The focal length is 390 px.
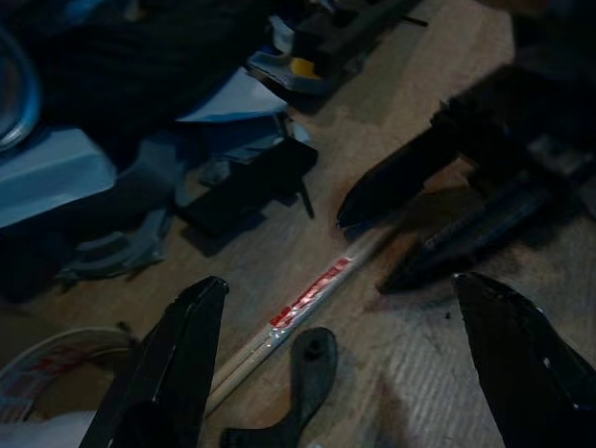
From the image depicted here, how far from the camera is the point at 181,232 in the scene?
22.0 centimetres

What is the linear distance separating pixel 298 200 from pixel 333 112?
0.274ft

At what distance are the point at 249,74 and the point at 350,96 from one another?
7.5 cm

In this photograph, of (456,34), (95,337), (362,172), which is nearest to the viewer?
(95,337)

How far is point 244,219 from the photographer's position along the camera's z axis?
224mm

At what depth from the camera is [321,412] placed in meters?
0.164

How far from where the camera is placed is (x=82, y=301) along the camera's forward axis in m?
0.198

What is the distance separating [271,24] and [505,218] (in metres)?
0.246

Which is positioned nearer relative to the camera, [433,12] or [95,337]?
[95,337]

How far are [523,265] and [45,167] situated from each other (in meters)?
0.233

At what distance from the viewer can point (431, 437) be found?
0.508 ft

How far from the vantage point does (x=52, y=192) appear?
0.566 ft

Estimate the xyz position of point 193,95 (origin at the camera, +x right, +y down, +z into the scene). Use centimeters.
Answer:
(-6.0, -7.4, 22.5)

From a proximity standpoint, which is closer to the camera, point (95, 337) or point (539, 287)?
point (95, 337)

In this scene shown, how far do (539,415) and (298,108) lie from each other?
24.4 centimetres

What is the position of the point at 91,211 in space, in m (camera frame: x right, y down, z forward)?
(-0.106, -0.007, 0.200)

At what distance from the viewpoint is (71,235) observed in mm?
204

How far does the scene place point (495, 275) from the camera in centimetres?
19.6

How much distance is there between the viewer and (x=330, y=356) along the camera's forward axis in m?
0.174

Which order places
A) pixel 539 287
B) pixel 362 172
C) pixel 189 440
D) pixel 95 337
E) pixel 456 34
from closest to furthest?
pixel 189 440 → pixel 95 337 → pixel 539 287 → pixel 362 172 → pixel 456 34

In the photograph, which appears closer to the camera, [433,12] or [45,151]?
[45,151]

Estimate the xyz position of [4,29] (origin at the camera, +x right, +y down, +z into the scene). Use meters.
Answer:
(-0.120, -0.079, 0.159)

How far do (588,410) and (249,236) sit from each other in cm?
17.3
